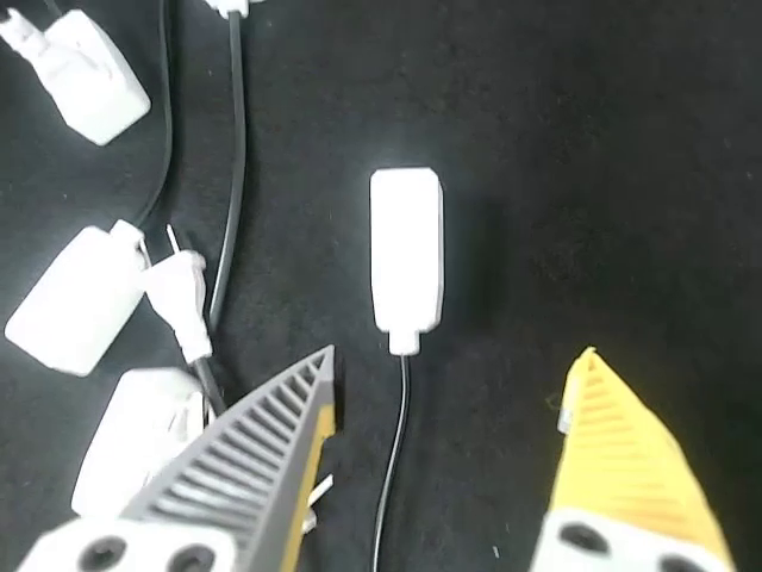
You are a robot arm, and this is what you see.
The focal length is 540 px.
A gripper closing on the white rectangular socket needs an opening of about 0.022 metres.
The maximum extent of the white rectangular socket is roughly 0.058 metres.
